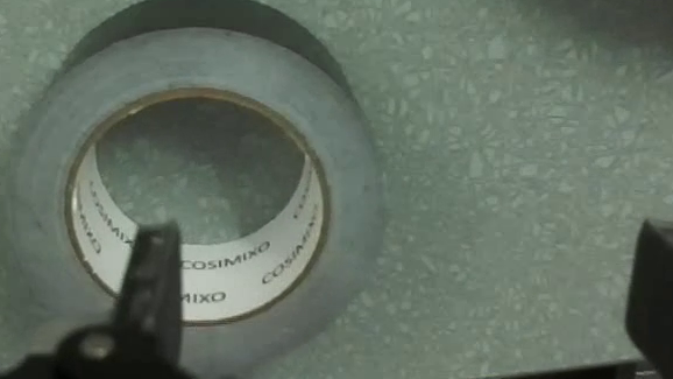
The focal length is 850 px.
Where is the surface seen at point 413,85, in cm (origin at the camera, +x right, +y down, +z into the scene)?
(2.7, -3.7, 30.4)

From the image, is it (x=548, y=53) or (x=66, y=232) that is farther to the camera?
(x=548, y=53)

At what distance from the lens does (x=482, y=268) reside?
340 mm

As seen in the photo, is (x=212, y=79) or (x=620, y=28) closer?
(x=212, y=79)

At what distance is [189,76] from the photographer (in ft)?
0.757

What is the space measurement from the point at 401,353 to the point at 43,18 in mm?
191

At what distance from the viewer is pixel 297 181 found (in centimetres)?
31.3

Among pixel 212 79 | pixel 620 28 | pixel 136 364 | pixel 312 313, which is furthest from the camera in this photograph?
pixel 620 28

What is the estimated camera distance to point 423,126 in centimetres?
31.1

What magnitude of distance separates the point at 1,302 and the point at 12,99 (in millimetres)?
84

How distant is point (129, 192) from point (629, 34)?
184mm

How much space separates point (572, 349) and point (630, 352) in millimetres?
24

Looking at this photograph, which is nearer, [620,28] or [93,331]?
[93,331]

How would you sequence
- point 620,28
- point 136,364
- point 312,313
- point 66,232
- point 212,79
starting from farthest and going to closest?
point 620,28 > point 312,313 > point 66,232 > point 212,79 > point 136,364

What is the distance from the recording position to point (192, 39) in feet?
0.752

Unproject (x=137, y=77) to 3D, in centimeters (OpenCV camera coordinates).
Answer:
(-5.5, -3.1, 23.0)

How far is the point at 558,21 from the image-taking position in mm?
301

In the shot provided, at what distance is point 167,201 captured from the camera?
0.310 meters

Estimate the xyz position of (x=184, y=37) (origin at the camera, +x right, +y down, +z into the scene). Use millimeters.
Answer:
(-42, -41, 229)

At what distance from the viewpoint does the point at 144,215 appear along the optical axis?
311 millimetres

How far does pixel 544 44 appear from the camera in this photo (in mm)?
304

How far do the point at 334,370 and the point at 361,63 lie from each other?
0.425ft
